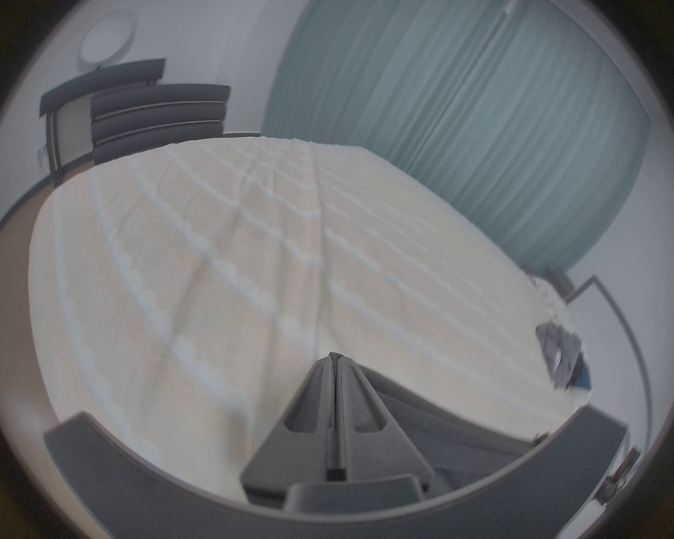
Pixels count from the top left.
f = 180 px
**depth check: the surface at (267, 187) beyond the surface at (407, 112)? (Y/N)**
N.

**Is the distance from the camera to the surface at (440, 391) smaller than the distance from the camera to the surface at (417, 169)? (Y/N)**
Y.

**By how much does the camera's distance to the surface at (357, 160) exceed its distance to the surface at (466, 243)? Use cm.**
17

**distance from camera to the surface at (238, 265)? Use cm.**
17

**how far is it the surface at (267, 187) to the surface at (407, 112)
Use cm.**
139

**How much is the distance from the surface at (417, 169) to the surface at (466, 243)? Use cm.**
94

